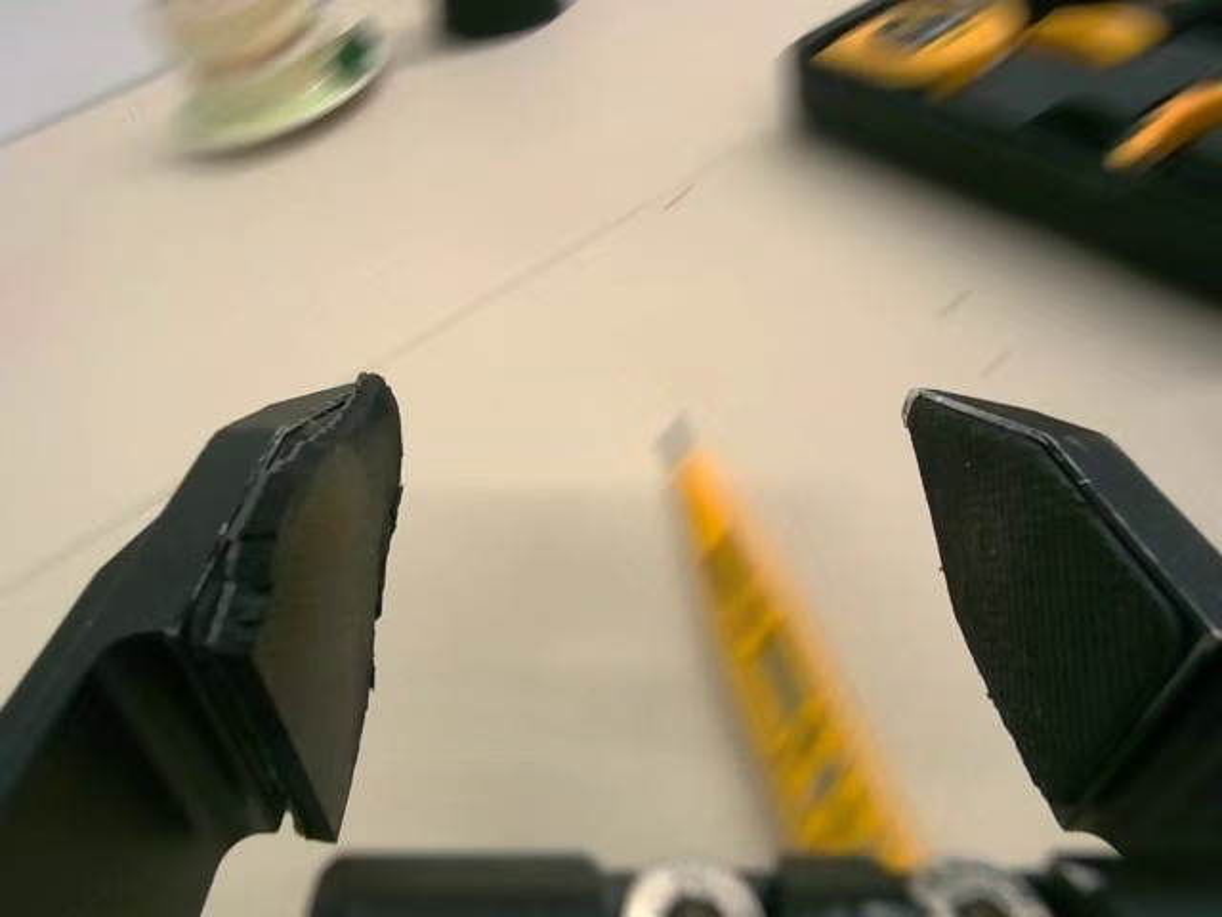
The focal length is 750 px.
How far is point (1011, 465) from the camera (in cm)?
7.5
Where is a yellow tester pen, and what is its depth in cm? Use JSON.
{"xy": [833, 793], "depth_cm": 13.6}
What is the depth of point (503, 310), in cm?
28.8
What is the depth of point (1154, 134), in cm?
22.1
